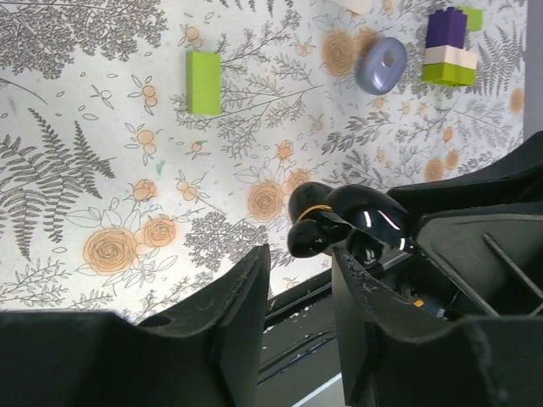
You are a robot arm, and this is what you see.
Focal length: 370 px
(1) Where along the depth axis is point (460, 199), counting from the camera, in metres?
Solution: ~0.175 metres
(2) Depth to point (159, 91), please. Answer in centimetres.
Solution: ~30.8 centimetres
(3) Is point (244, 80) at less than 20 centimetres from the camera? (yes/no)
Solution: no
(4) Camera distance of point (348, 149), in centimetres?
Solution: ~41.1 centimetres
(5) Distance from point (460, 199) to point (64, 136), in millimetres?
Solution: ~275 millimetres
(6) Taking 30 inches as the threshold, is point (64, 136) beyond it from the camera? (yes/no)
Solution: no
